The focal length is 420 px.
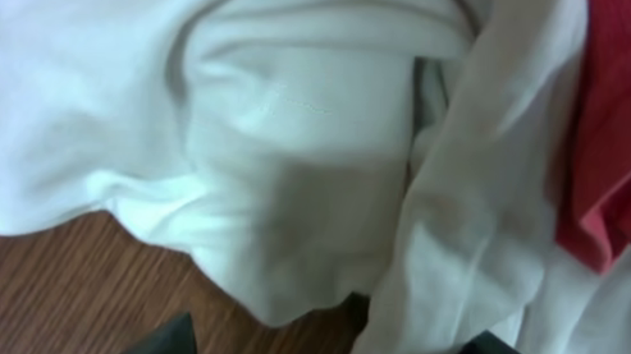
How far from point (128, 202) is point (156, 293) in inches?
1.20

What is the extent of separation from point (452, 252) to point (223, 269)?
0.208 feet

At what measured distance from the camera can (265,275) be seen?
0.367 feet

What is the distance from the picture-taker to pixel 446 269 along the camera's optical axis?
0.249ft

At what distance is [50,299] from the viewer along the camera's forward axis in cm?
12.1

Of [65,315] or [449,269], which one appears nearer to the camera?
[449,269]

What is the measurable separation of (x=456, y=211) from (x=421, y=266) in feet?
0.039

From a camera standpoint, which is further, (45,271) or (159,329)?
(45,271)

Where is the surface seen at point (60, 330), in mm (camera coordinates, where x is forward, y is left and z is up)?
(120, 73, -44)

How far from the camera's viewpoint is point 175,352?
8.2 centimetres

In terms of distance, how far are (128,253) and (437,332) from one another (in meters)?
0.092

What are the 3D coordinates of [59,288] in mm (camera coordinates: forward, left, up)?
(122, 74, -32)

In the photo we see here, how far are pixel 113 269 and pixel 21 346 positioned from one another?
0.032 m

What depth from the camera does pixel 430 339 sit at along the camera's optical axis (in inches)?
3.10

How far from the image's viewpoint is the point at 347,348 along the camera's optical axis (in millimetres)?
123

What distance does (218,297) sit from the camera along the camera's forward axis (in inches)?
4.87

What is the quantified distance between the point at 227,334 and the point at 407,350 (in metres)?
0.062

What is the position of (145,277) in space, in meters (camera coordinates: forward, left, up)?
(0.124, 0.050, -0.030)

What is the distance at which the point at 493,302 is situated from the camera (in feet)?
0.251

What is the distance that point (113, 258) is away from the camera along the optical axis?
124mm

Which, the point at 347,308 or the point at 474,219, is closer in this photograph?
the point at 474,219
